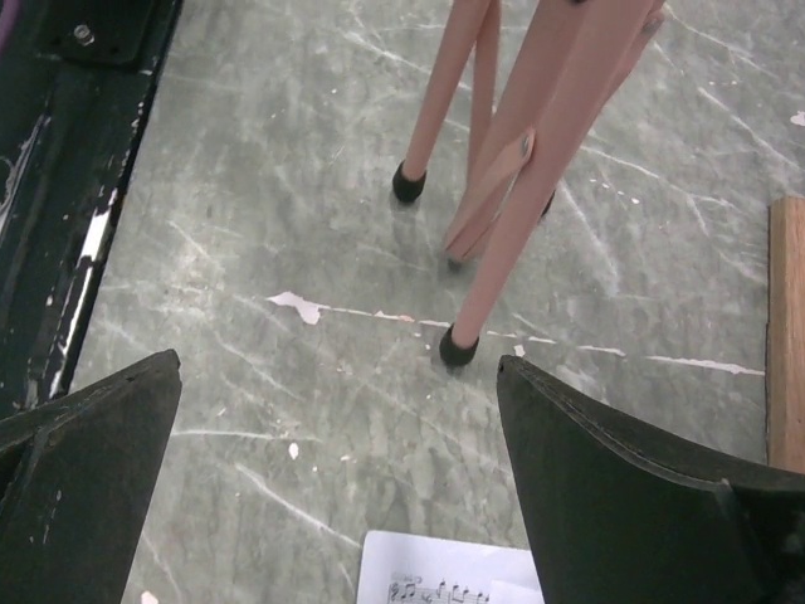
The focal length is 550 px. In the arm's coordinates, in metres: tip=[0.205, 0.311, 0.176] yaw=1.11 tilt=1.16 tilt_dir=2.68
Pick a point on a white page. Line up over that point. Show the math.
White page: pixel (418, 569)
Where the gripper would land: (342, 417)
Gap right in the image ≈ 0.041 m
Gap up in the image ≈ -0.079 m
Image right, in the arm's axes = (cos(yaw), sin(yaw)) = (cos(1.11), sin(1.11)) = (0.445, 0.896)
Image up, in the arm's axes = (-sin(yaw), cos(yaw)) = (-0.896, 0.445)
Move = gap right × image right + gap up × image up = 0.041 × (0.445, 0.896) + (-0.079) × (-0.896, 0.445) = (0.089, 0.002) m
Target = tip + move = (0.205, 0.311) + (0.089, 0.002) = (0.294, 0.313) m
Length of the move = √(0.089² + 0.002²) = 0.089 m
Lined up already (within 0.02 m)? 0.089 ≥ 0.02, so no
